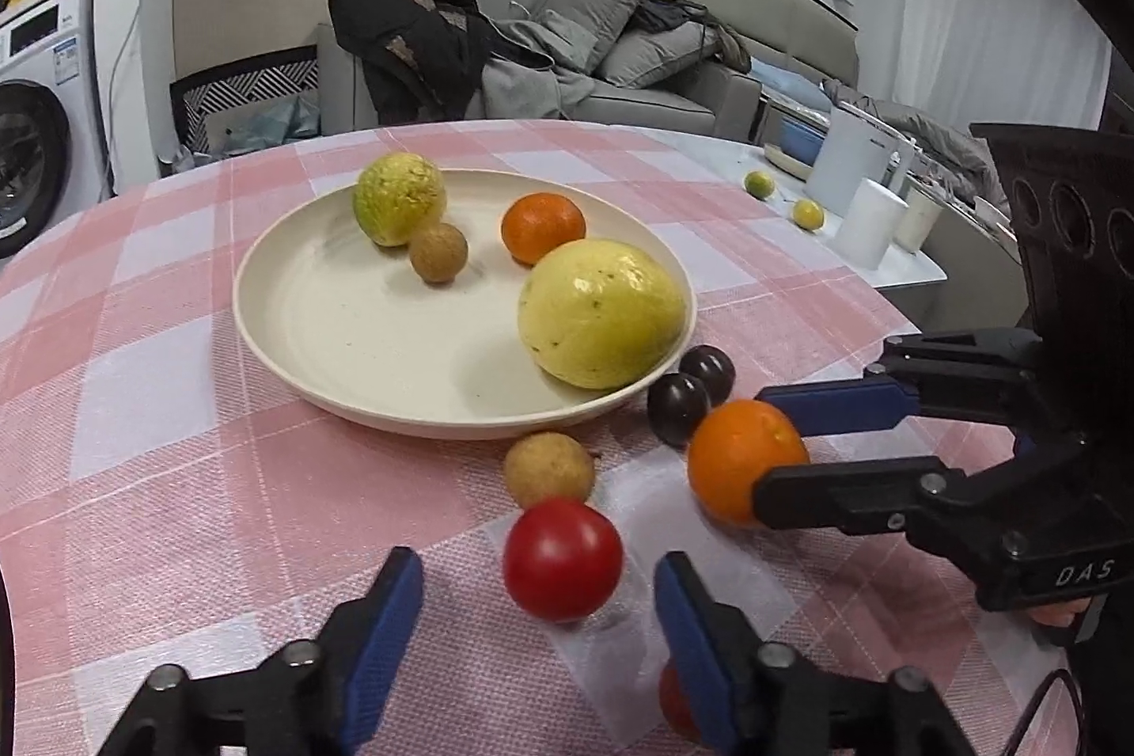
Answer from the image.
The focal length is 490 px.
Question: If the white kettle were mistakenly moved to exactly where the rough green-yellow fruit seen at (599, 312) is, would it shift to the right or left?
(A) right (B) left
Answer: (B) left

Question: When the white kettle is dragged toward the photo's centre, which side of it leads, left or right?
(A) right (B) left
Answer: (B) left

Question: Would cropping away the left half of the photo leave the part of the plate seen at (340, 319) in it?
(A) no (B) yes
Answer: (A) no

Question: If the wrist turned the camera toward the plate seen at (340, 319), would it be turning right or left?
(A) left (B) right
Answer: (A) left

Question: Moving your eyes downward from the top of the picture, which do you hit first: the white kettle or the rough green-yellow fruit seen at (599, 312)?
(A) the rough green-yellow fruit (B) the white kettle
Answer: (B) the white kettle

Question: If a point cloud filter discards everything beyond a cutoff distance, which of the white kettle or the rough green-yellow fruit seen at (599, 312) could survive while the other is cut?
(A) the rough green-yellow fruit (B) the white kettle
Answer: (A) the rough green-yellow fruit

